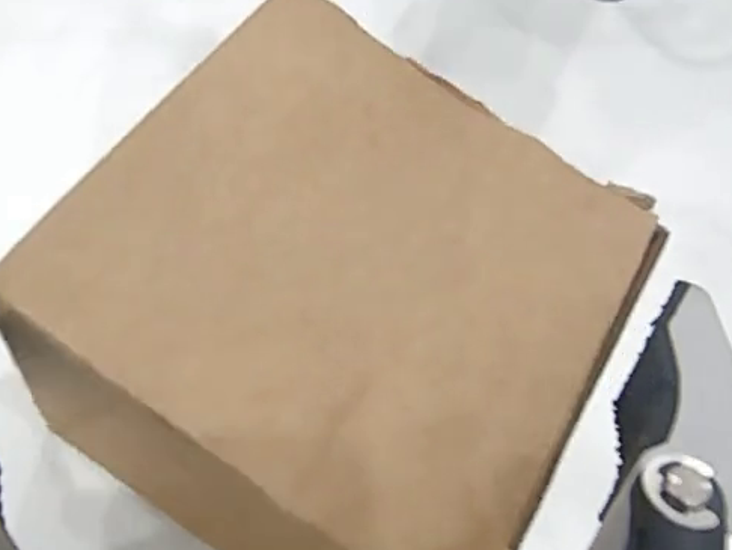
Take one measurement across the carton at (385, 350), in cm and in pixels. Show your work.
True span ≈ 7.9 cm
Edges: (90, 169), (559, 457)
Span in the image = sqrt((559 - 90)^2 + (457 - 169)^2) = 550 px
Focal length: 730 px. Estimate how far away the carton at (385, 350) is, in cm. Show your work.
Depth = focal length * true span / span in the image = 730 * 7.9 / 550 = 10.5 cm
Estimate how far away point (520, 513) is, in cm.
9.5
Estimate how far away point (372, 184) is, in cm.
11.4
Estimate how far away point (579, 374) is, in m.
0.106
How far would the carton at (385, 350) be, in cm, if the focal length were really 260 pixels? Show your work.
Depth = focal length * true span / span in the image = 260 * 7.9 / 550 = 3.7 cm
